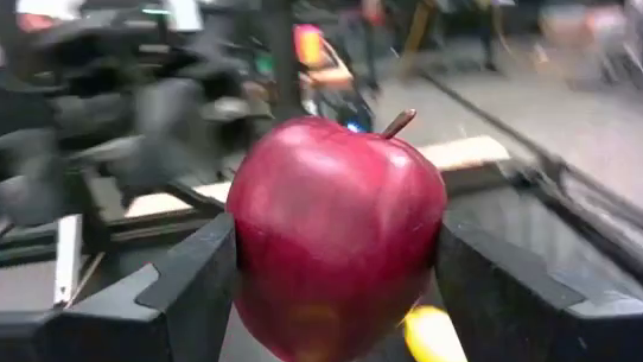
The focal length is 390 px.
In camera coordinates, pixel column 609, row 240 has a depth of 50 centimetres.
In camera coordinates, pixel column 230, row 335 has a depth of 45 centimetres.
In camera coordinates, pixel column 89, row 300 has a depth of 6 centimetres.
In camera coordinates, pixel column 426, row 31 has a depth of 401 centimetres.
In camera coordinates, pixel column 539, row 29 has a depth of 447 centimetres.
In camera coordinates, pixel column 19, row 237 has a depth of 68 centimetres.
